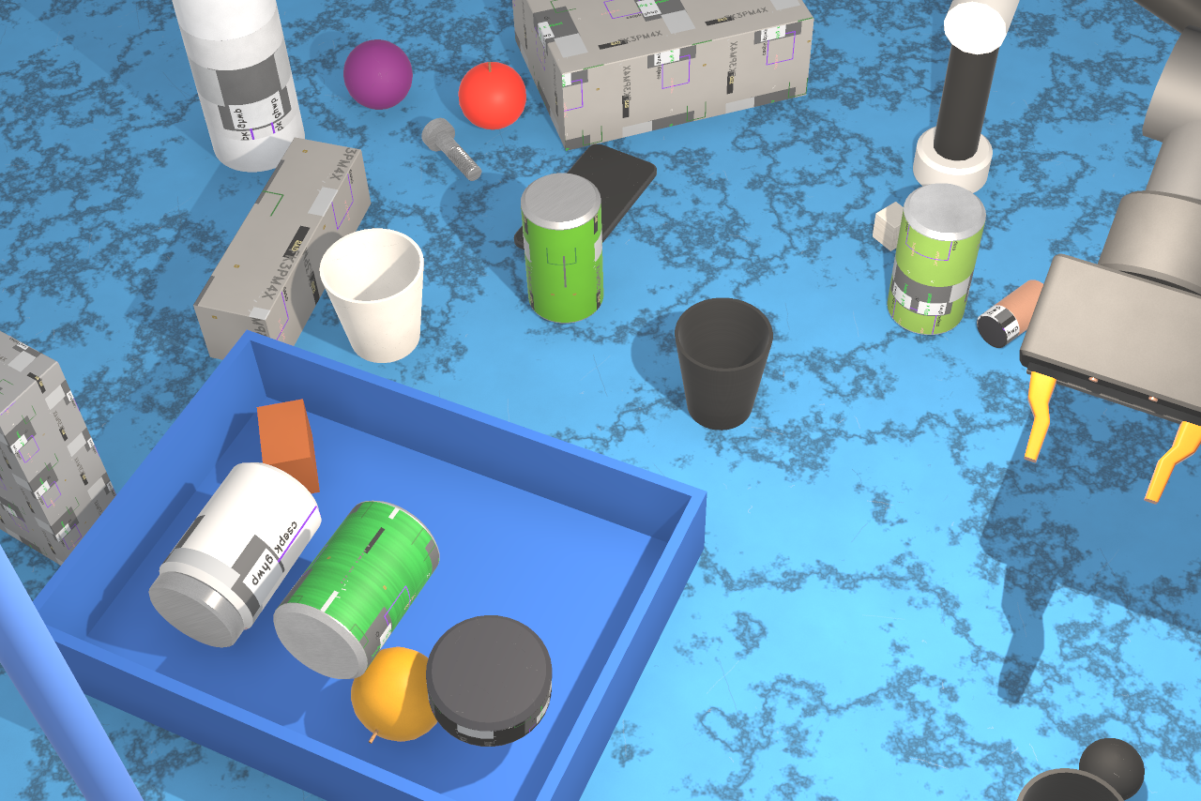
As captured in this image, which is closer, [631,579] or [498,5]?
[631,579]

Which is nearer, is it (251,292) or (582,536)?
(582,536)

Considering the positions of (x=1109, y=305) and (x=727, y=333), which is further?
(x=727, y=333)

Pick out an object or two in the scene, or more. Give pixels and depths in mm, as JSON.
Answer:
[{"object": "bolt", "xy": [445, 142], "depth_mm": 1503}, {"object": "cup", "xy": [376, 278], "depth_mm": 1369}]

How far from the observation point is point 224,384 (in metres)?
1.266

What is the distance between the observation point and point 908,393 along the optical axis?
132.8 centimetres

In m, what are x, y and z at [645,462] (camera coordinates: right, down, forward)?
(0.036, 0.050, 1.289)

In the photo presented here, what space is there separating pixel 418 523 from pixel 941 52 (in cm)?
80.0

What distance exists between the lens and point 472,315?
1394 mm

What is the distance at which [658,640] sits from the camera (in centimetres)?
118.4

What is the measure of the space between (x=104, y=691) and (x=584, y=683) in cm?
34.3

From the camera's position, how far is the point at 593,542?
123.8 centimetres

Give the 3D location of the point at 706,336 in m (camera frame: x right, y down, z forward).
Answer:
(0.086, -0.052, 1.301)

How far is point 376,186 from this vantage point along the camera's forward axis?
1499 mm

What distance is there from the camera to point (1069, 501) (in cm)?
125.6

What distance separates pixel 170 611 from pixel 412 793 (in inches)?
9.99

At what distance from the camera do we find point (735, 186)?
1.489 metres

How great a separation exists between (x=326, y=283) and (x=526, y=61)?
0.414 m
